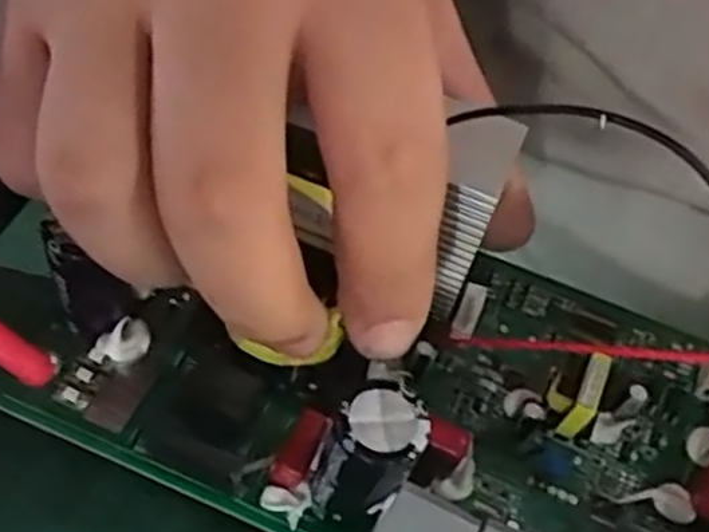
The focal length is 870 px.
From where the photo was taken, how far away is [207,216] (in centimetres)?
13.7

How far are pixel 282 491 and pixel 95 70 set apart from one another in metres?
0.097

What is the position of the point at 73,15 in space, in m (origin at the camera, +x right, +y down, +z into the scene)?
(-0.050, -0.044, 0.156)

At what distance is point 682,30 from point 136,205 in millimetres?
151

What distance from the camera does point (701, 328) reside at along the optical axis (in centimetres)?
26.2

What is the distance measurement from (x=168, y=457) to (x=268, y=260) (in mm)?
66

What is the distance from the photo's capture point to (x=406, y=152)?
0.475 ft

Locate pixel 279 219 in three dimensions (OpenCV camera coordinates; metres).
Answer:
(-0.013, -0.007, 0.143)

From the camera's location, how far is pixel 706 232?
9.99 inches

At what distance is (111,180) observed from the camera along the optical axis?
0.140 meters

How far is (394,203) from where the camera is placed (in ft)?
0.477

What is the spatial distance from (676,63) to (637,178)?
35mm

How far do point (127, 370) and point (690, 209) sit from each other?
16.1 centimetres

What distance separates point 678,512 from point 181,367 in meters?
0.122

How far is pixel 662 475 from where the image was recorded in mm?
210

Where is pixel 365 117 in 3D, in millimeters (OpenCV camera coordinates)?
(1, -24, 144)

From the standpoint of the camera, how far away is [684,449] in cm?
21.4

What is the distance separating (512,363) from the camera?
22.1cm
